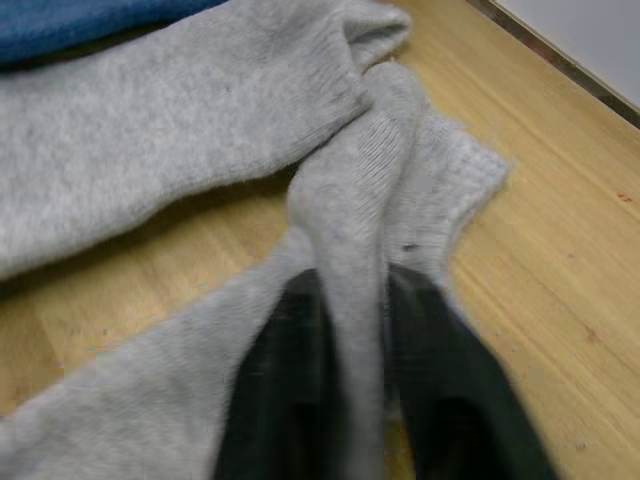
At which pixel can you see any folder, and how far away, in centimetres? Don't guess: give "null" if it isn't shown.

null

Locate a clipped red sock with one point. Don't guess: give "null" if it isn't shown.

null

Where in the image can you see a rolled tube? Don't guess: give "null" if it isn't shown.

null

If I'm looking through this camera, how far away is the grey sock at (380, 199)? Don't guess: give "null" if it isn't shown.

10.5 cm

